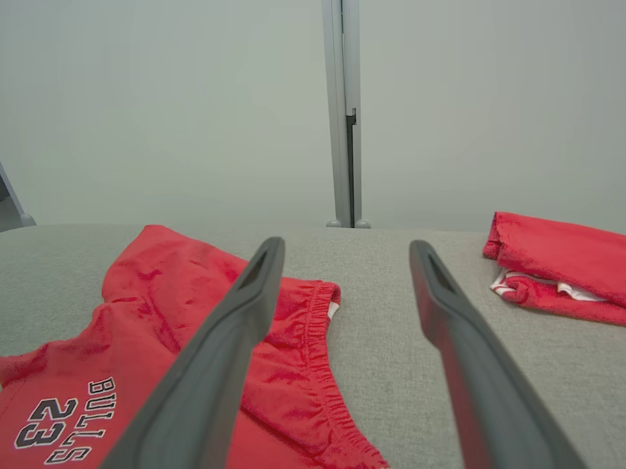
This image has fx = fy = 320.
(1) Is it pixel (216,157) or pixel (511,278) that's farther from the camera?
Solution: Pixel (216,157) is deeper.
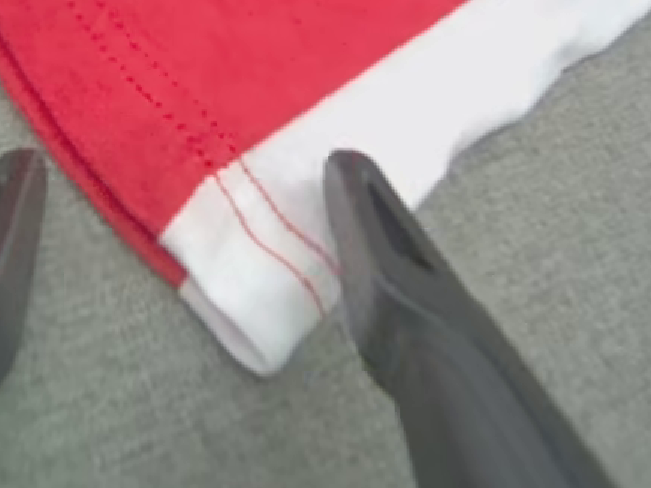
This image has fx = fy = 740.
(2) Is it pixel (147,440) or pixel (410,27) that's farther from the camera?
Solution: Pixel (410,27) is deeper.
